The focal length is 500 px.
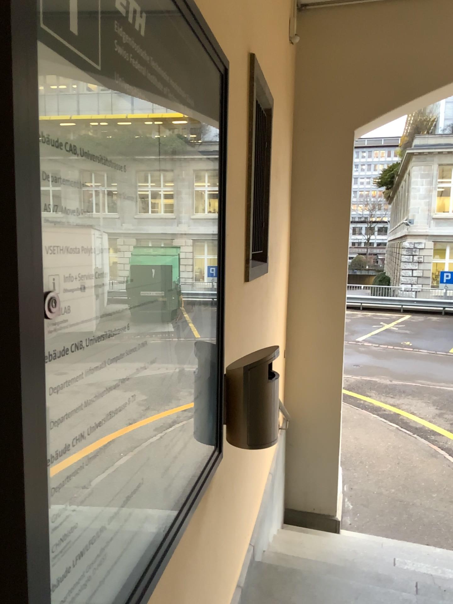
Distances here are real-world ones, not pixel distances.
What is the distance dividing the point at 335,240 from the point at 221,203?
2453 mm

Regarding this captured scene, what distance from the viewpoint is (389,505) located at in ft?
15.5

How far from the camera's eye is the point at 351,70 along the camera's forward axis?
378cm

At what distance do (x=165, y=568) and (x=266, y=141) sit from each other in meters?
2.04

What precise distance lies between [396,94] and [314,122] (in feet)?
2.06

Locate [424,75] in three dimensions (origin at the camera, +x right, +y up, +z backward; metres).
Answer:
(1.44, 1.59, -3.62)

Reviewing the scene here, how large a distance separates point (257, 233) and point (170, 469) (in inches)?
62.3

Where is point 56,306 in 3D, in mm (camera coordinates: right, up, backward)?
(-206, -14, -609)

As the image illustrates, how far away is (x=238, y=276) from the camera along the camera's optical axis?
1954mm

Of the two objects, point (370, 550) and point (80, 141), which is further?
point (370, 550)

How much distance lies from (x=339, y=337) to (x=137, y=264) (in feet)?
11.2

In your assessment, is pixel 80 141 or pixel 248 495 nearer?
pixel 80 141

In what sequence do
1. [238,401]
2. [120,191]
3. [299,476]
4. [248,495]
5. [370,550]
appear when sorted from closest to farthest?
[120,191]
[238,401]
[248,495]
[370,550]
[299,476]

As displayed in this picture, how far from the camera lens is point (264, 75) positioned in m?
2.45

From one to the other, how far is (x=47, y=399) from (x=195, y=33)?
2.91ft

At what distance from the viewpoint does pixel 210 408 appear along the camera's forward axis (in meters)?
1.52

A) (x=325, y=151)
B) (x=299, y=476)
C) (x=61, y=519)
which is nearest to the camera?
(x=61, y=519)

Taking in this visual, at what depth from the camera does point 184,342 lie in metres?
1.17

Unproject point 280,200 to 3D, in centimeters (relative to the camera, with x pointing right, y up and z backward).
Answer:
(31, 53, -281)

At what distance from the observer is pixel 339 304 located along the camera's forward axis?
4023 mm

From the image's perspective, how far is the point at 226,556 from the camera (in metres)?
1.89

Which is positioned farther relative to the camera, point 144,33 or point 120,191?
point 144,33

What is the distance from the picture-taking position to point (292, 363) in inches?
161
